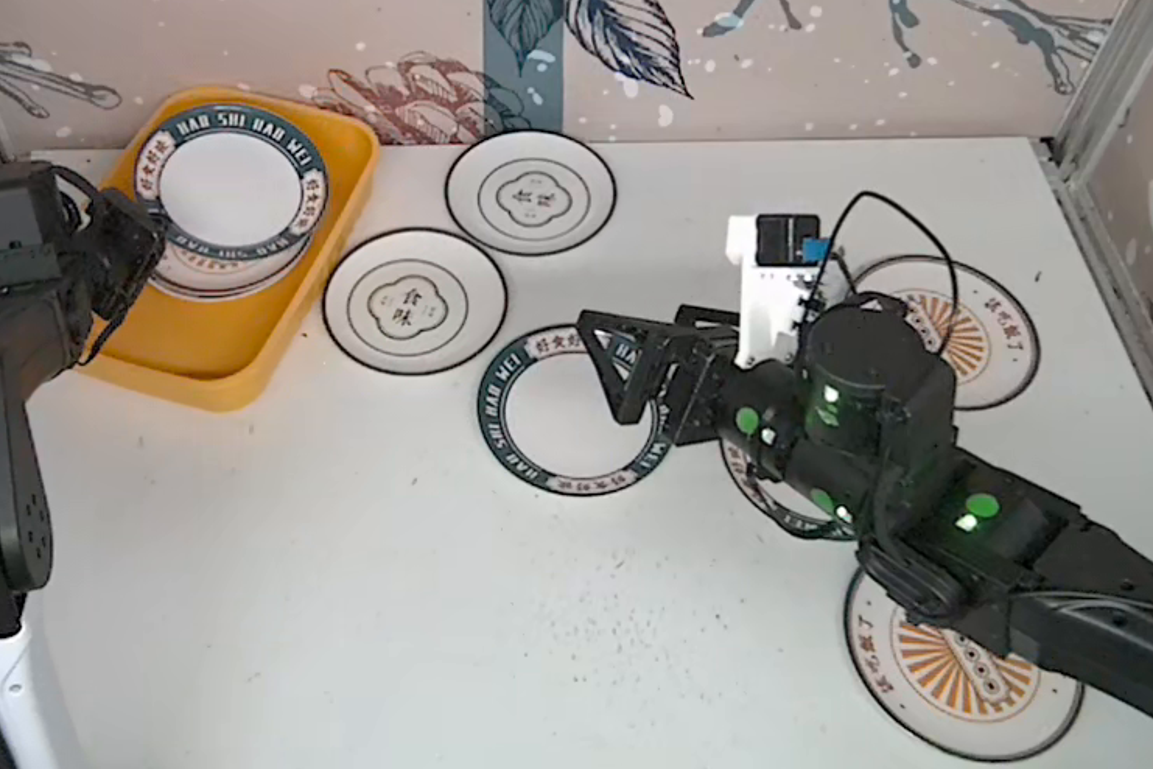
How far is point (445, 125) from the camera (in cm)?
124.6
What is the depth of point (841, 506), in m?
0.610
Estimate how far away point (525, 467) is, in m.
0.974
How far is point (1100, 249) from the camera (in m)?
1.205
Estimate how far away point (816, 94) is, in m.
1.223
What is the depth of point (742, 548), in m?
0.944
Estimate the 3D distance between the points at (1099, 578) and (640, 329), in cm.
25.9
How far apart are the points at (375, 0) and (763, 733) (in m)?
0.747
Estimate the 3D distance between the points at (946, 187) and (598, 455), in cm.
50.9
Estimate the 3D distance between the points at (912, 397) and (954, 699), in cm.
44.0
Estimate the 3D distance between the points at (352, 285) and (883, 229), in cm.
54.7
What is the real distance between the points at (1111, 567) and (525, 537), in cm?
49.9
